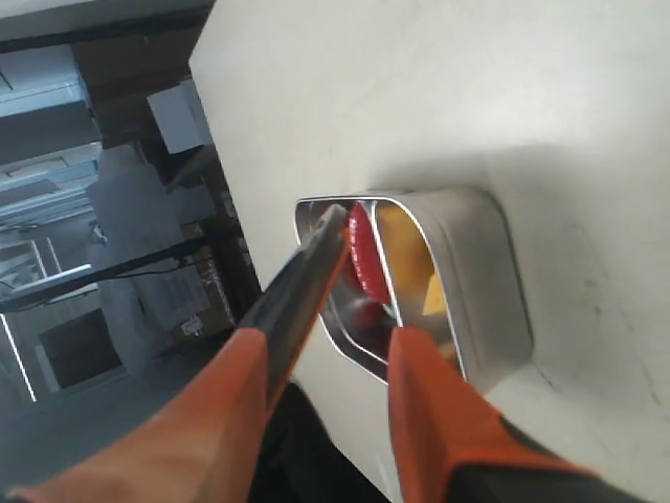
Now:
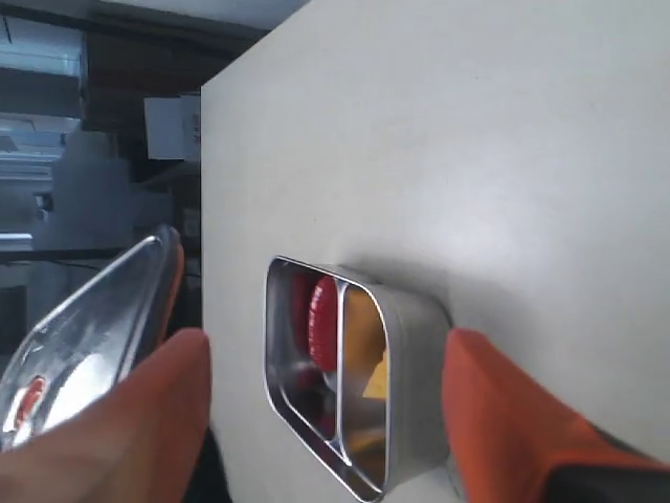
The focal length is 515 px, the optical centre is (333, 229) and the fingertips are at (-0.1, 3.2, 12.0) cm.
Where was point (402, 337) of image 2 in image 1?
[446, 239]
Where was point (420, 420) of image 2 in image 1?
[491, 321]
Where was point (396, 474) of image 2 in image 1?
[479, 384]
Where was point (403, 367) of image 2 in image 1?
[455, 269]
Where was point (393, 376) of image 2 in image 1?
[445, 282]
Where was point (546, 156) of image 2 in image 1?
out of view
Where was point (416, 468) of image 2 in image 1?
[500, 371]
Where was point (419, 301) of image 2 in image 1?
[456, 194]
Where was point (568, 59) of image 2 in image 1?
out of view
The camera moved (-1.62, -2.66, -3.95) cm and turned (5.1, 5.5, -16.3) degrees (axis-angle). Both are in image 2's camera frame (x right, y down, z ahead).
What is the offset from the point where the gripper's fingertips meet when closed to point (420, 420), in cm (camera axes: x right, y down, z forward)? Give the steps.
Match in image 1: (491, 321)
Lens distortion: small
With the camera's turn undone = (491, 321) rotated by (-5.1, -5.5, 16.3) degrees = (404, 400)
Disparity in y = 400 - 420 = -20 px
Pixels from centre = 400 - 229 = 171 px
Depth = (focal length × move down - pixels from centre × move ahead) / disparity = (515 × (-2.66) - 171 × (-3.95)) / (-20) = (-1369.9 - (-675.45)) / (-20) = -694.45 / (-20) = 34.7 cm
Right of the camera = (x - centre x) × depth / focal length = (420 - 333) × 34.7 / 515 = 5.9 cm
Down from the camera = (y - centre y) × depth / focal length = (420 - 229) × 34.7 / 515 = 12.9 cm
Offset = (right, down, depth) - fingertips = (5.9, 12.9, 34.7) - (-0.1, 3.2, 12.0) = (6.0, 9.7, 22.7) cm
Between the fingers? no
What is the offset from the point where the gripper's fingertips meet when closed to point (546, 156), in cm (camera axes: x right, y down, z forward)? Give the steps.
Match in image 1: out of view, so can't triangulate
Depth ≈ 29.0 cm
Right of the camera = (x - centre x) × depth / focal length = (546 - 333) × 29.0 / 515 = 12.0 cm
Down from the camera = (y - centre y) × depth / focal length = (156 - 229) × 29.0 / 515 = -4.1 cm
Offset = (right, down, depth) - fingertips = (12.0, -4.1, 29.0) - (-0.1, 3.2, 12.0) = (12.1, -7.3, 17.0) cm
Between the fingers? no
